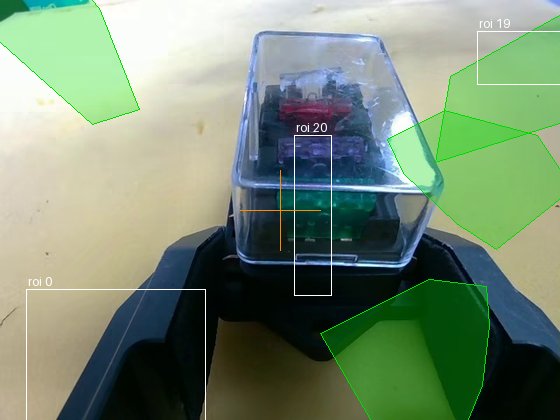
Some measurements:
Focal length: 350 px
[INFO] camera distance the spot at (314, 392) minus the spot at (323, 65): -0.9 inches
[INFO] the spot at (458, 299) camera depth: 2.6 inches
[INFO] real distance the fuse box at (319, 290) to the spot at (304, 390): 1.1 inches
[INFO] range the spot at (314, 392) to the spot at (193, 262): 1.8 inches
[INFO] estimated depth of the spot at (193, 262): 2.8 inches
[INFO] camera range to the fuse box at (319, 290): 3.2 inches
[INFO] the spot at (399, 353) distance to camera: 3.6 inches
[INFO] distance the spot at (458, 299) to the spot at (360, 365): 1.4 inches
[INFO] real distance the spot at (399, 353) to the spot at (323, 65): 3.4 inches
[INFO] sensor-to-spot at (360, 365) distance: 3.5 inches
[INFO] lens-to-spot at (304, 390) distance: 3.3 inches
